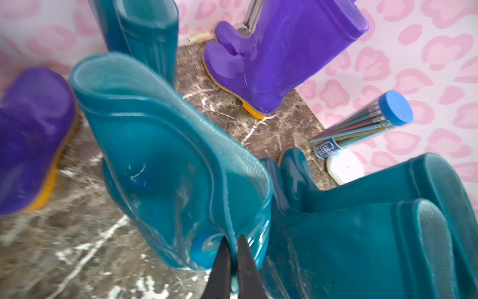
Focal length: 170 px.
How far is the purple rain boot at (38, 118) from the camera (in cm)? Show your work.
True size ≈ 23.3 cm
Edges: (38, 67), (38, 208)
Size in pixels = 208 - 67 = 141 px
Depth = focal length * true size / size in pixels = 170 * 23.3 / 141 = 28.1 cm
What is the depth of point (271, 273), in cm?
28.1
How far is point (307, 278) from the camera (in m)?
0.212
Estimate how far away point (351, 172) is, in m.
0.467
